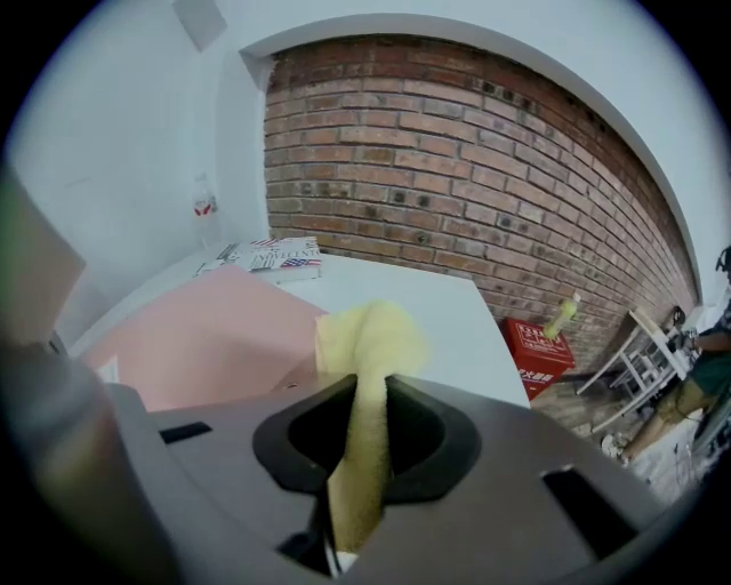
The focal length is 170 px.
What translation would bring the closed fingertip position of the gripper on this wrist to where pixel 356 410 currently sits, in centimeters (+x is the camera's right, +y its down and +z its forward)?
(0.0, 1.9, -1.5)

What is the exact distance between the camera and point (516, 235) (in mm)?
458

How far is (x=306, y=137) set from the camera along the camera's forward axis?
1.406 ft

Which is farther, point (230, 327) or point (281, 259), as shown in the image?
point (281, 259)

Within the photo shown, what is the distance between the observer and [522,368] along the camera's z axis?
49.2 cm

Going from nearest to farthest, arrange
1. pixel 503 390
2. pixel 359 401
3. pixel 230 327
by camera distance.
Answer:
pixel 359 401
pixel 230 327
pixel 503 390

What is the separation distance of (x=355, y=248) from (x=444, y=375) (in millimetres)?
510

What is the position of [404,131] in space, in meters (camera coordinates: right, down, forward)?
(0.104, -0.452, 0.383)

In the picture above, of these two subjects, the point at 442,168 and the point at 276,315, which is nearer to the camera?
the point at 276,315

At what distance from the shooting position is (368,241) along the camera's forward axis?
58.3cm

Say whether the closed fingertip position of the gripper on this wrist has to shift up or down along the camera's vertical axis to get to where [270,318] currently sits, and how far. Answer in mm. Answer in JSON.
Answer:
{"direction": "up", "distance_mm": 26}

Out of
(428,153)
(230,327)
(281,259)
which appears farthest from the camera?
(428,153)

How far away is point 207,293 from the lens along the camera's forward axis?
0.17 m

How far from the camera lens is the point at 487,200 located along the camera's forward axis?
16.98 inches

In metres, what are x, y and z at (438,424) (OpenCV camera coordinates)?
(0.027, 0.052, 0.055)

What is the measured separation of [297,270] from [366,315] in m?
0.21

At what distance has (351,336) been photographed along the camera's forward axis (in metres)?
0.13

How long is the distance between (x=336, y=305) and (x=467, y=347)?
0.20 meters

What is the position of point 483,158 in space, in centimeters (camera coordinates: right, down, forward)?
(33.4, -38.4, 37.1)

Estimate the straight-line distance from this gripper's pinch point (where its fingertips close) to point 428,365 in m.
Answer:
0.12

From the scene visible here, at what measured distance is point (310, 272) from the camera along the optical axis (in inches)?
12.07

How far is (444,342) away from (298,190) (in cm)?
62.5

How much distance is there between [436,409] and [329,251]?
24.73 inches

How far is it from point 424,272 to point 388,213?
25.1cm

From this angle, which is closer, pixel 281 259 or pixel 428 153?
pixel 281 259

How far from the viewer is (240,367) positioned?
0.11 m

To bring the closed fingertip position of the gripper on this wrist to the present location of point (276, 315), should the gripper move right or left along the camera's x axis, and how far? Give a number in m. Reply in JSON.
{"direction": "left", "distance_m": 0.084}
